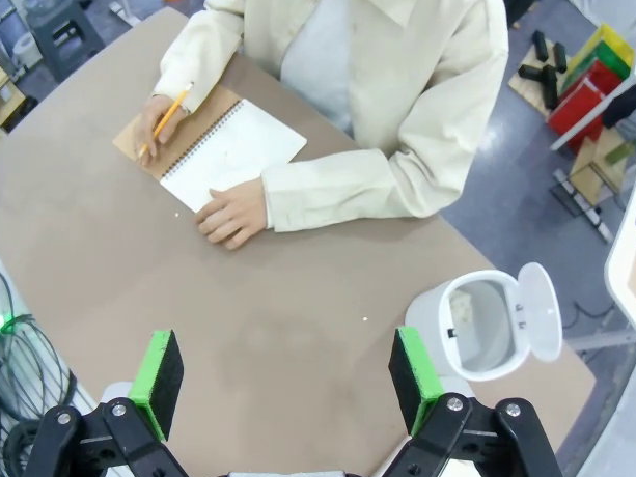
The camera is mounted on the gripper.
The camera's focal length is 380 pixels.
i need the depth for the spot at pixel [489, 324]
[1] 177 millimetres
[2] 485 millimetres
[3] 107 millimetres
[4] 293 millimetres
[2]
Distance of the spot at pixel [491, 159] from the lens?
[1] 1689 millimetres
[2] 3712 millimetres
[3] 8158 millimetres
[1]
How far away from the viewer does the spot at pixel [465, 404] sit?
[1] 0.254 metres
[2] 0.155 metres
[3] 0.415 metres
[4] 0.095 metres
[4]
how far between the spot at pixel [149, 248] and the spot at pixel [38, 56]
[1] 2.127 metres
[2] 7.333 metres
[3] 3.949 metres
[1]
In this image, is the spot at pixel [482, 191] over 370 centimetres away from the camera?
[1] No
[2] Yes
[1]
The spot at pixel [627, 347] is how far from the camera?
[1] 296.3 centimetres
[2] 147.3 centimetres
[2]
